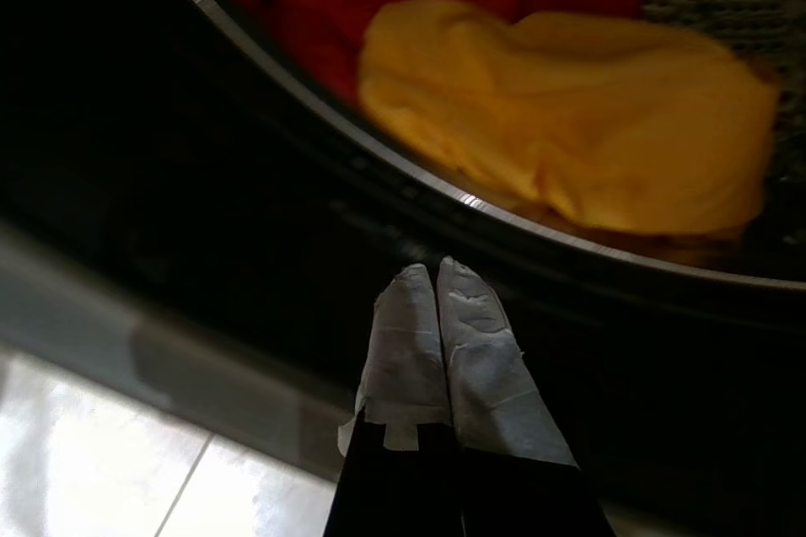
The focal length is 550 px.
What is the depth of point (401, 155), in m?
0.23
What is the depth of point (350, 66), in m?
0.23
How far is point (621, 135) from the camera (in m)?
0.20
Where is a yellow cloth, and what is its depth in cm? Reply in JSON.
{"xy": [599, 115], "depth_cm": 20.5}
